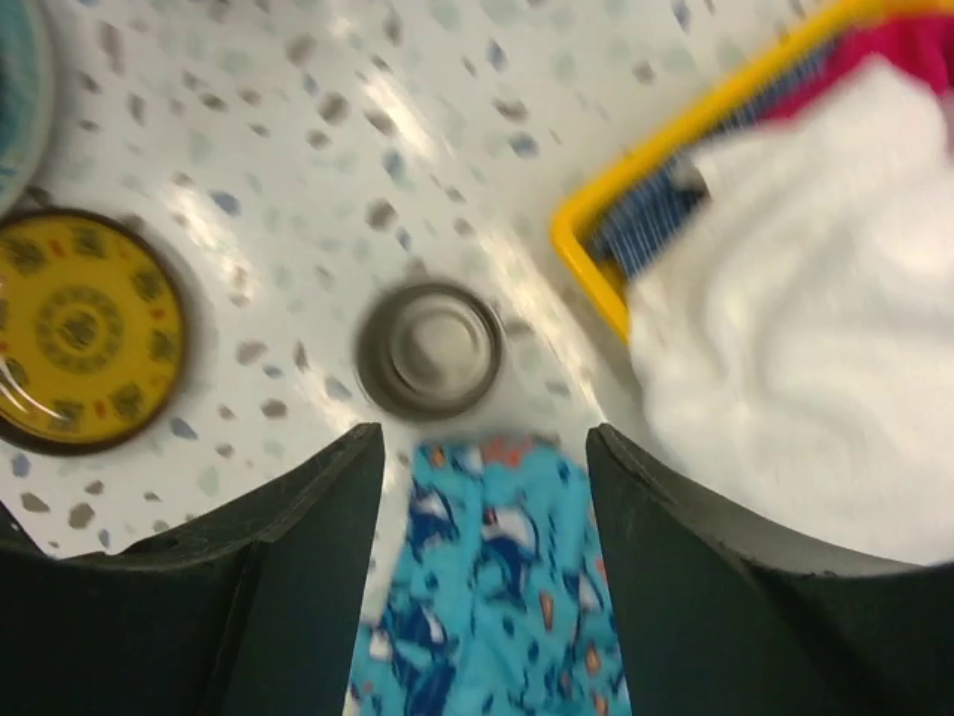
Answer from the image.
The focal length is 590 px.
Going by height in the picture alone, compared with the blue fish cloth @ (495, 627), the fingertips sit higher.
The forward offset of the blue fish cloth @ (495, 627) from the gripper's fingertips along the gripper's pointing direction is 2.2 centimeters.
